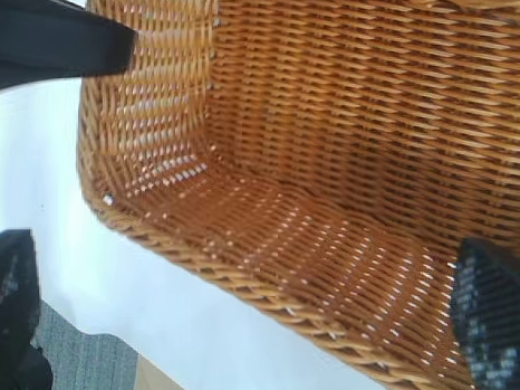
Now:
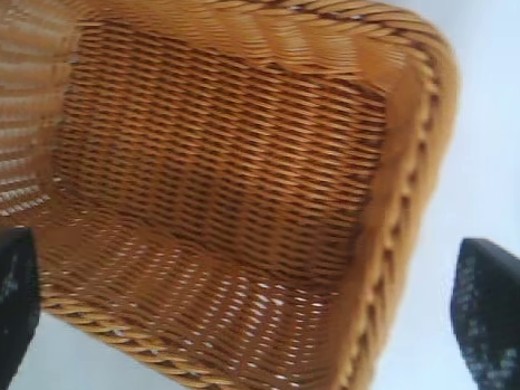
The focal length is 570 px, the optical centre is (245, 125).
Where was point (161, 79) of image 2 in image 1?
[309, 34]
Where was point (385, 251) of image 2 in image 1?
out of view
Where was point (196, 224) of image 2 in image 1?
[365, 193]
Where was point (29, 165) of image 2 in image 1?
[184, 134]
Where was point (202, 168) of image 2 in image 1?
[366, 130]
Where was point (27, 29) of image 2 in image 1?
out of view
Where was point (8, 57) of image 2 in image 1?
[151, 26]
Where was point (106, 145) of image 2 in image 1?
[258, 111]
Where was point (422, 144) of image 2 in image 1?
out of view
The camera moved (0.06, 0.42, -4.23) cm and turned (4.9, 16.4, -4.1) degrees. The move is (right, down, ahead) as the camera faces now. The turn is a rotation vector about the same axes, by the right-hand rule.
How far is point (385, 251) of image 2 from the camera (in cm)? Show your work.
Match in image 1: out of view, so can't triangulate
Estimated depth ~ 23.1 cm
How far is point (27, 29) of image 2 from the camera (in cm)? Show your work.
Match in image 1: out of view, so can't triangulate
Estimated depth ~ 36.1 cm
